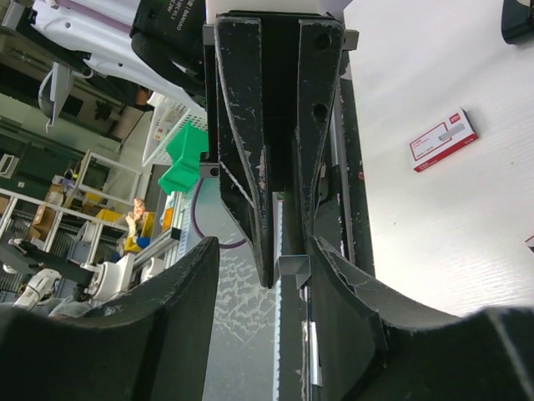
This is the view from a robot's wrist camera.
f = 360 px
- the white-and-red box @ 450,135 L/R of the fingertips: right
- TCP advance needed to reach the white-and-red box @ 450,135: 0.200 meters
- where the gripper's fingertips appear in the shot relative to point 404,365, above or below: above
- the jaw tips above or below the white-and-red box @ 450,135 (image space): below
